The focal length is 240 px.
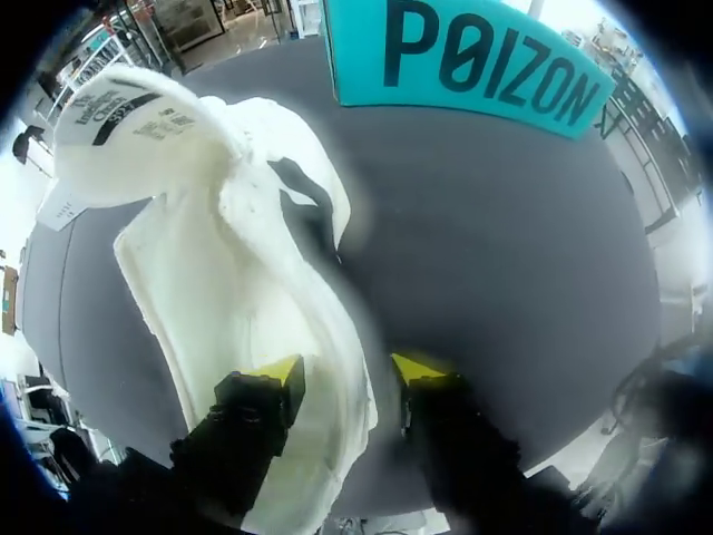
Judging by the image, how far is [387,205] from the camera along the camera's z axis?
17.9 cm

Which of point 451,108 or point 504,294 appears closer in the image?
point 504,294

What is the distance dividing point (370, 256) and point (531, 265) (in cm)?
14.6

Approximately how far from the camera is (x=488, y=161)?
0.617 feet

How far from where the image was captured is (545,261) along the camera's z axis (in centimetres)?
16.1

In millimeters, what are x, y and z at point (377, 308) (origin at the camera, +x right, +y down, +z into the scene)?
(19, 26, 160)

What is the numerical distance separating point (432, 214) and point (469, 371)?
0.409 ft

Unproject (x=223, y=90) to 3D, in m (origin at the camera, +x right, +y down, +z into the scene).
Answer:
(-0.198, -0.284, 0.249)

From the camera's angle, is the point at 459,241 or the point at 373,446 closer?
the point at 373,446

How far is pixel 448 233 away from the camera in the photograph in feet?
0.561

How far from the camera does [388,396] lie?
0.432 feet

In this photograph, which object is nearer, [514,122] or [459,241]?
[459,241]

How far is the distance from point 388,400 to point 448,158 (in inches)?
8.18

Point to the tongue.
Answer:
(123, 124)

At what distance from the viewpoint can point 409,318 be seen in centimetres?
15.8

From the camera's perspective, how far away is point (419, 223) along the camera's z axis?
17.4cm

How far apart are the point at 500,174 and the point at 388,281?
0.532 feet

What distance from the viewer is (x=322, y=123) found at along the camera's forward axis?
20.7 centimetres

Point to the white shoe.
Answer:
(222,255)
